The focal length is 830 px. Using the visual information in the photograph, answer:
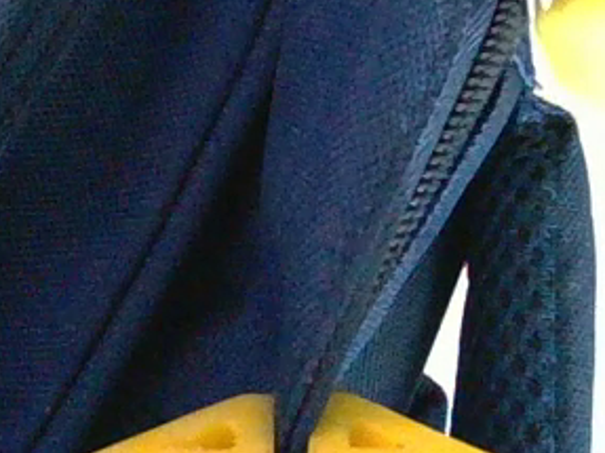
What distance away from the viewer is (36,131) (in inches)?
4.45

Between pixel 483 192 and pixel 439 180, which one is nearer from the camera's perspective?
pixel 439 180

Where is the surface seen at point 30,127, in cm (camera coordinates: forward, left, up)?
(11.2, 3.7, 1.4)

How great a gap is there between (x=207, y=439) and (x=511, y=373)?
4.3 centimetres

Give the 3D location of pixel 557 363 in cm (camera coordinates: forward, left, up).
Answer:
(10.5, -3.1, -1.7)

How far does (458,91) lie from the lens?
0.087 metres

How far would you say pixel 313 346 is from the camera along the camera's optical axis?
8.6 centimetres

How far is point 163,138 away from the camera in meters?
0.121

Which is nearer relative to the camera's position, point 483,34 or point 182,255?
point 483,34

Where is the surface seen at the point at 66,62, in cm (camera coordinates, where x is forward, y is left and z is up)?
(11.1, 3.2, 2.2)

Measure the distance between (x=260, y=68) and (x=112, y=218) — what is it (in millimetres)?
31

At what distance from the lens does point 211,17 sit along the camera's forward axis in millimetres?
121

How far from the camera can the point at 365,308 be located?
8.4 centimetres

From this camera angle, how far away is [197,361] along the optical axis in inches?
4.82

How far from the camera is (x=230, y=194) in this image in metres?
0.122

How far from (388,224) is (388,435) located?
0.020m

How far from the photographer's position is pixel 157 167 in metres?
0.120

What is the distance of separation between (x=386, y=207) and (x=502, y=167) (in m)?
0.033

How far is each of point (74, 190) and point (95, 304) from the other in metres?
0.017

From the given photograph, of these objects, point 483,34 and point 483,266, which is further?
point 483,266
